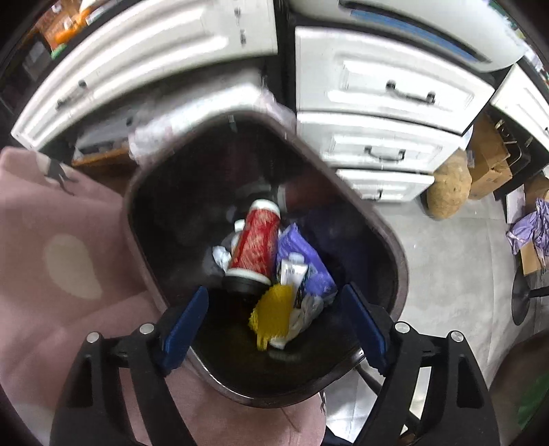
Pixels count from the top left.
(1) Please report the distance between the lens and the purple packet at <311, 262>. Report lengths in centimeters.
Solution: 36.1 centimeters
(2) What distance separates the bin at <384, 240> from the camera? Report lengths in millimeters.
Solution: 168 millimeters
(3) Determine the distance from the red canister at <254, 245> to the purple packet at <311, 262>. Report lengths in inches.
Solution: 4.1 inches
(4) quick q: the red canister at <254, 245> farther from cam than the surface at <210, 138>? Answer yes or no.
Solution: Yes
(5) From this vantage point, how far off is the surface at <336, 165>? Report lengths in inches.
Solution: 19.9 inches
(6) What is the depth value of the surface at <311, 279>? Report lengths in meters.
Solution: 0.355 meters
